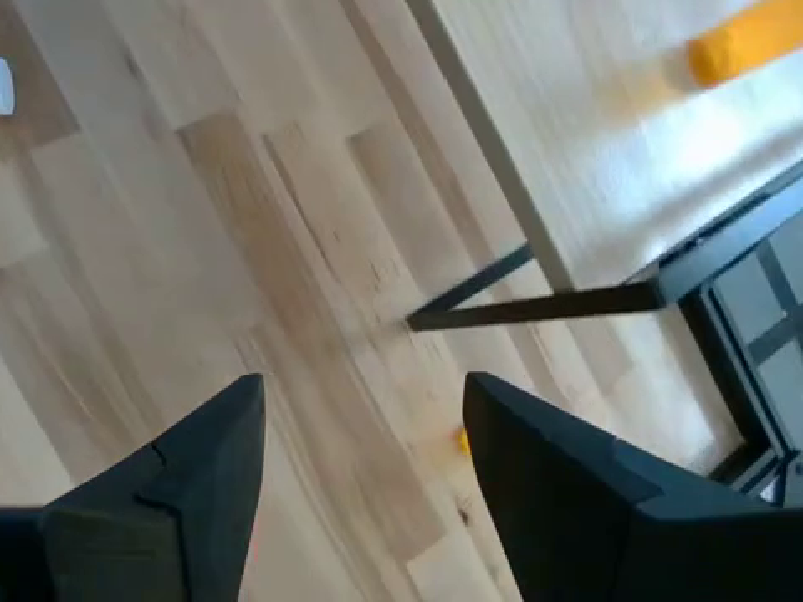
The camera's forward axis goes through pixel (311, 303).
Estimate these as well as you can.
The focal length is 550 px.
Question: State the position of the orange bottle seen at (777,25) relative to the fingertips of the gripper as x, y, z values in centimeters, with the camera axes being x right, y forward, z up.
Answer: (17.2, 10.8, 13.0)

